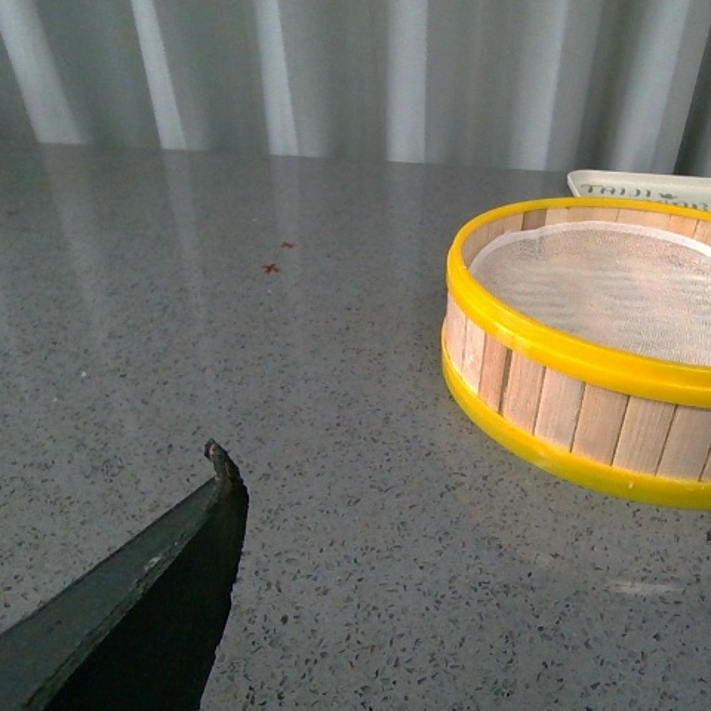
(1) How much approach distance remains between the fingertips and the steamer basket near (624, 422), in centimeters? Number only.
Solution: 11.7
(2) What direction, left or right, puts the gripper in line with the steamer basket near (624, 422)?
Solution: right
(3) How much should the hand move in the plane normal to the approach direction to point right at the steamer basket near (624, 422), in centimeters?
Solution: right: 6.8, then down: 7.0
